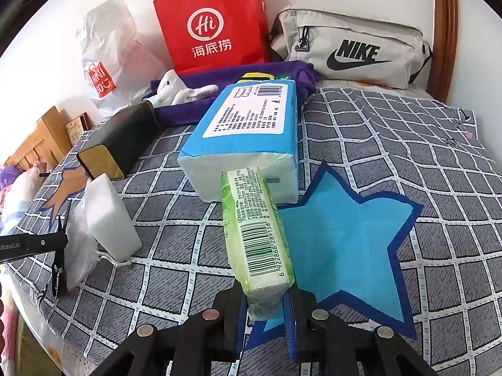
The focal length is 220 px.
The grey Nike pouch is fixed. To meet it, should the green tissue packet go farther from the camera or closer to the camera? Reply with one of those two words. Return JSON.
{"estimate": "farther"}

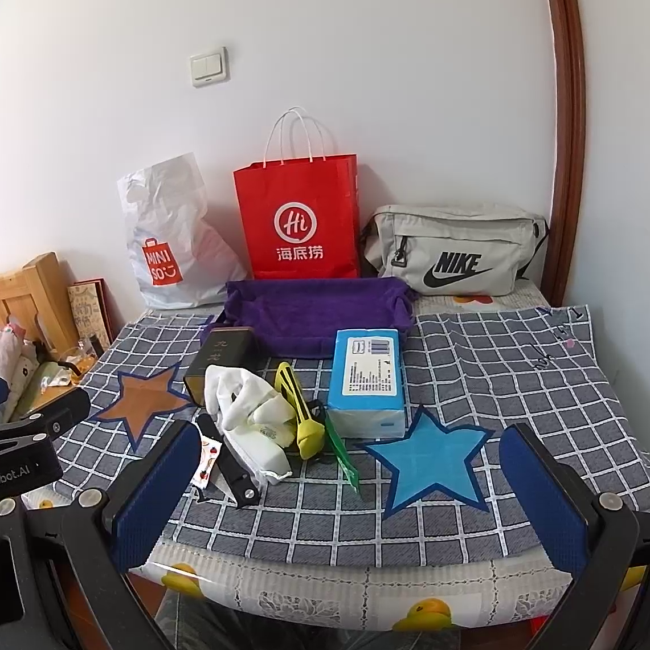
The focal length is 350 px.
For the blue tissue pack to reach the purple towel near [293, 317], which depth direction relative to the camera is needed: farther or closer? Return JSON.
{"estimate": "farther"}

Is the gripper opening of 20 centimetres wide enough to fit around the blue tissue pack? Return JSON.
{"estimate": true}

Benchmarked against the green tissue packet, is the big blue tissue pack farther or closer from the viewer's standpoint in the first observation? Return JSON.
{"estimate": "farther"}

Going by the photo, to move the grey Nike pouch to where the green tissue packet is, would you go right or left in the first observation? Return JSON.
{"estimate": "left"}

